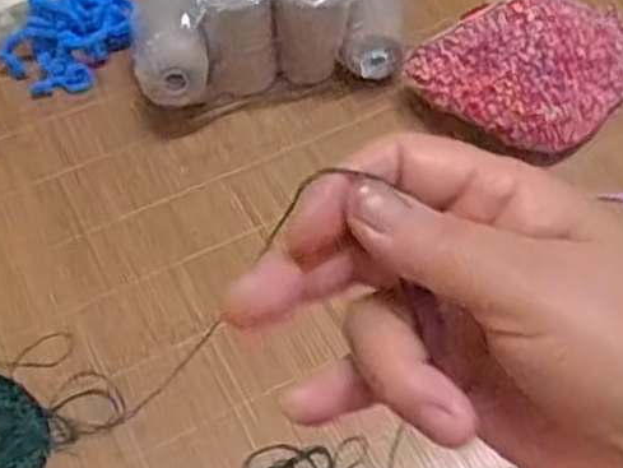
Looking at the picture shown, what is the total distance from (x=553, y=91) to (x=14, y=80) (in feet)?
1.504

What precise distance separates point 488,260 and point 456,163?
33 mm

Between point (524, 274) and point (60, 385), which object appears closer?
point (524, 274)

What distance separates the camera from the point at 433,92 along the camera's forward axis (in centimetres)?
64.1

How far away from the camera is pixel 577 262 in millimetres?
211

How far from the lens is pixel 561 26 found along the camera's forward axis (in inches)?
24.96

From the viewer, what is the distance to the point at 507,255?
0.214 meters

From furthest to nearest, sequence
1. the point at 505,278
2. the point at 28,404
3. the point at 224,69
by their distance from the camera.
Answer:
the point at 224,69
the point at 28,404
the point at 505,278

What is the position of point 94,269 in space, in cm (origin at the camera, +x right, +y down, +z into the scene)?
(-16.4, 2.7, 60.0)

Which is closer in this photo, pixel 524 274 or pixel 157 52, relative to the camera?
pixel 524 274

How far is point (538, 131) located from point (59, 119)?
0.396m

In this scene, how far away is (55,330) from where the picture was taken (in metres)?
0.571

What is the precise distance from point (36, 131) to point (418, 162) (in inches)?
20.41

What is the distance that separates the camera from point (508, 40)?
0.630 meters

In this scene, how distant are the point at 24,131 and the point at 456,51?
36.6 centimetres

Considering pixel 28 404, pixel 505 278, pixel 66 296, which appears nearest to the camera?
pixel 505 278

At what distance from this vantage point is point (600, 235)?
0.708 feet

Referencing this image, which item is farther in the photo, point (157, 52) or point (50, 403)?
point (157, 52)

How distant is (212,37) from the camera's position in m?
0.643

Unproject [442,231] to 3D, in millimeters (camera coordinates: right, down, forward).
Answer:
(36, -1, 220)

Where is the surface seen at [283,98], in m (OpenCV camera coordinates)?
(-0.025, -0.118, 0.698)

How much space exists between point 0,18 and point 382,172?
57.3 cm

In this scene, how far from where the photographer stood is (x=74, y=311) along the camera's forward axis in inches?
22.88
